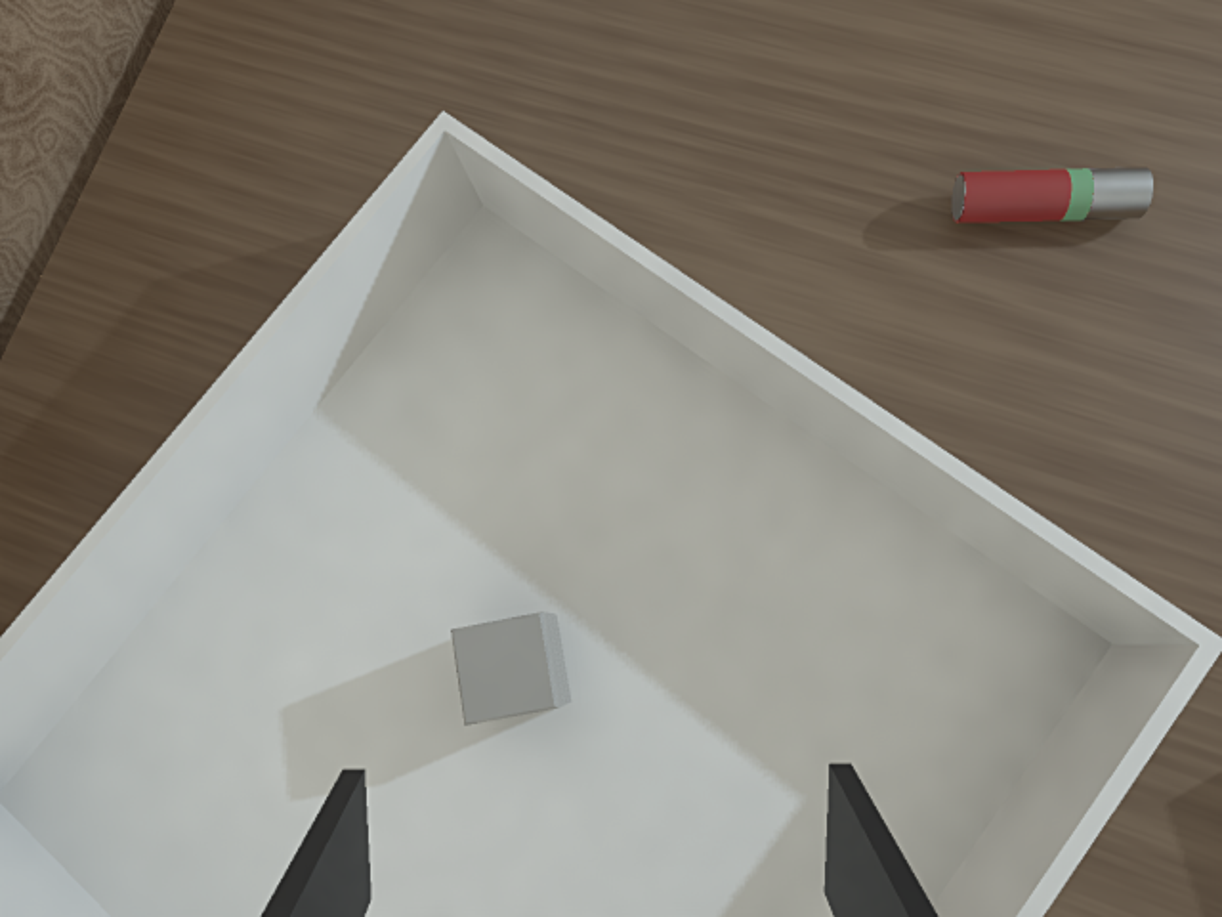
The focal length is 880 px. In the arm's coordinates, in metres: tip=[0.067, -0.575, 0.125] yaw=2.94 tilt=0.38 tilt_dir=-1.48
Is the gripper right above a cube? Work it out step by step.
Cube: pixel (510, 667)
Spot straight below the gripper: (657, 720)
Gap right in the picture ≈ -0.046 m
Gap up in the picture ≈ 0.019 m
Picture right, in the arm's axes = (cos(yaw), sin(yaw)) = (cos(2.94), sin(2.94)) = (-0.980, 0.200)
Picture up, in the arm's axes = (-sin(yaw), cos(yaw)) = (-0.200, -0.980)
Move = gap right * picture right + gap up * picture up = -0.046 * (-0.980, 0.200) + 0.019 * (-0.200, -0.980) = (0.041, -0.028) m
Goal = tip + move = (0.067, -0.575) + (0.041, -0.028) = (0.108, -0.603) m
Length of the move = sqrt(0.041^2 + (-0.028)^2) = 0.050 m
Lined up (within 0.02 m)? 0.050 >= 0.02, so no
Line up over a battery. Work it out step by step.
Battery: pixel (1053, 195)
Spot straight below the gripper: (657, 720)
Gap right in the picture ≈ 0.148 m
Gap up in the picture ≈ 0.182 m
Picture right, in the arm's axes = (cos(yaw), sin(yaw)) = (cos(2.94), sin(2.94)) = (-0.980, 0.200)
Picture up, in the arm's axes = (-sin(yaw), cos(yaw)) = (-0.200, -0.980)
Move = gap right * picture right + gap up * picture up = 0.148 * (-0.980, 0.200) + 0.182 * (-0.200, -0.980) = (-0.181, -0.149) m
Goal = tip + move = (0.067, -0.575) + (-0.181, -0.149) = (-0.114, -0.724) m
Length of the move = sqrt((-0.181)^2 + (-0.149)^2) = 0.234 m
Lined up before the move (within 0.02 m)? 0.234 >= 0.02, so no
